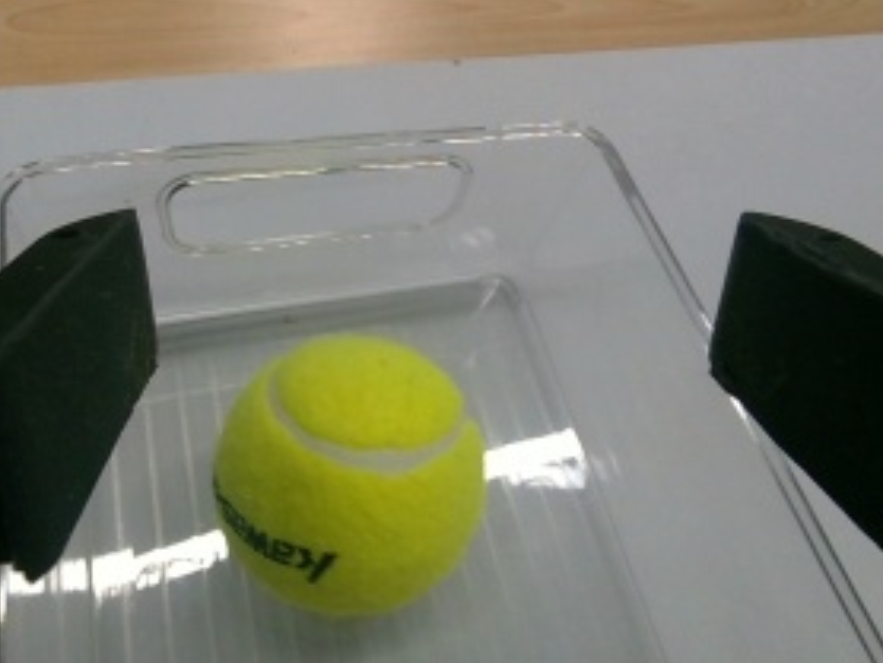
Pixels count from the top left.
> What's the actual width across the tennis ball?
2.3 inches
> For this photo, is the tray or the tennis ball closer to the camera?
the tennis ball
